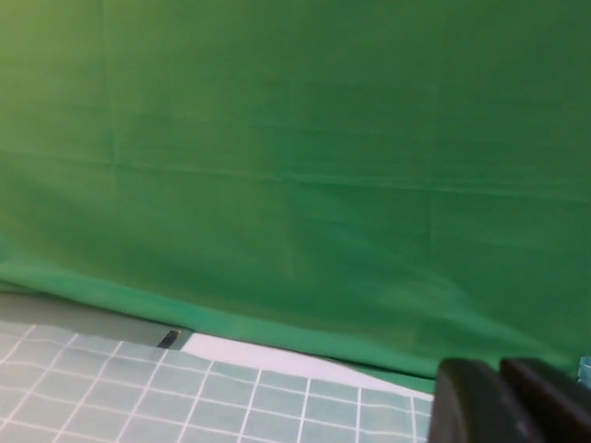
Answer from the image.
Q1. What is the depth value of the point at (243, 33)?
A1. 64.5 cm

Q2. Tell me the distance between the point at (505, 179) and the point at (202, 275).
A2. 31.6 cm

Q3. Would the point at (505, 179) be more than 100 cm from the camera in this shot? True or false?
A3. false

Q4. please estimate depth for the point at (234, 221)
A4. 71.7 cm

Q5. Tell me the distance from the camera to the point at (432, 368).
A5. 72.5 cm

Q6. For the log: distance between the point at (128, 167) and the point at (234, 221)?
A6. 12.4 cm

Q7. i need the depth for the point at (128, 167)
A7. 72.3 cm

